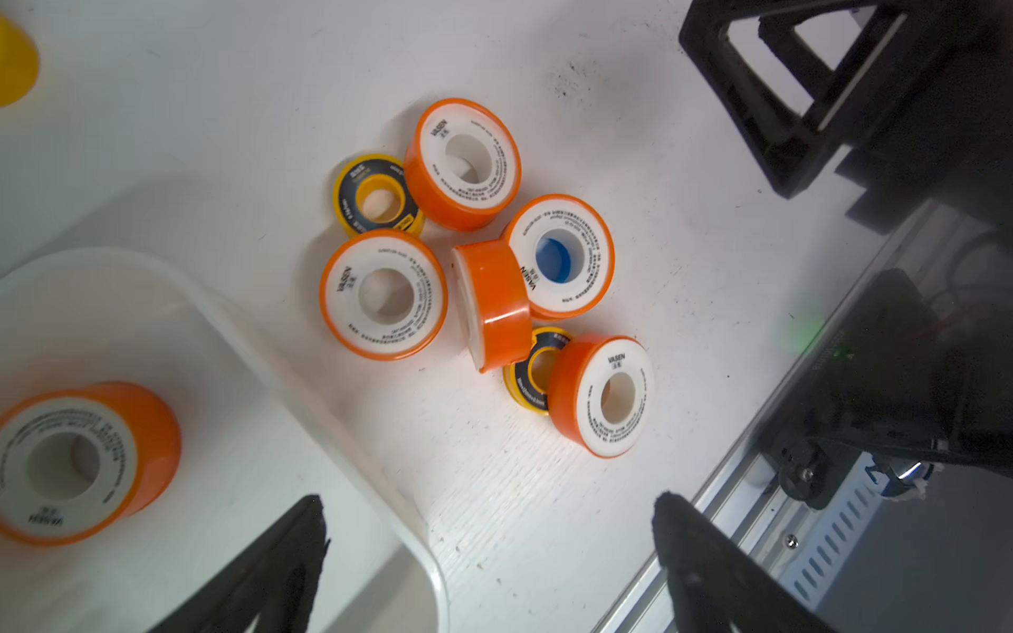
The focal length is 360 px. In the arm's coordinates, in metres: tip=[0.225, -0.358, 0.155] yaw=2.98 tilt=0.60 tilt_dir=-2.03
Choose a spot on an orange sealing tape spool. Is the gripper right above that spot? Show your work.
Orange sealing tape spool: pixel (93, 444)
Going straight down, the gripper lands at: (458, 416)
Gap right in the image ~ -0.187 m
Gap up in the image ~ -0.004 m
Image right, in the arm's axes = (cos(yaw), sin(yaw)) = (cos(2.98), sin(2.98)) = (-0.987, 0.161)
Image up, in the arm's axes = (-sin(yaw), cos(yaw)) = (-0.161, -0.987)
Move = gap right * image right + gap up * image up = -0.187 * (-0.987, 0.161) + (-0.004) * (-0.161, -0.987) = (0.185, -0.026) m
Target = tip + move = (0.225, -0.358) + (0.185, -0.026) = (0.410, -0.384) m
Length of the move = sqrt(0.185**2 + (-0.026)**2) = 0.187 m
Lined up (within 0.02 m)? 0.187 >= 0.02, so no
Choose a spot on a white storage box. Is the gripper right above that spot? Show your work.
White storage box: pixel (103, 315)
Going straight down, the gripper lands at: (458, 416)
Gap right in the image ~ -0.203 m
Gap up in the image ~ 0.060 m
Image right, in the arm's axes = (cos(yaw), sin(yaw)) = (cos(2.98), sin(2.98)) = (-0.987, 0.161)
Image up, in the arm's axes = (-sin(yaw), cos(yaw)) = (-0.161, -0.987)
Move = gap right * image right + gap up * image up = -0.203 * (-0.987, 0.161) + 0.060 * (-0.161, -0.987) = (0.191, -0.092) m
Target = tip + move = (0.225, -0.358) + (0.191, -0.092) = (0.416, -0.450) m
Length of the move = sqrt(0.191**2 + (-0.092)**2) = 0.212 m
Lined up (within 0.02 m)? 0.212 >= 0.02, so no
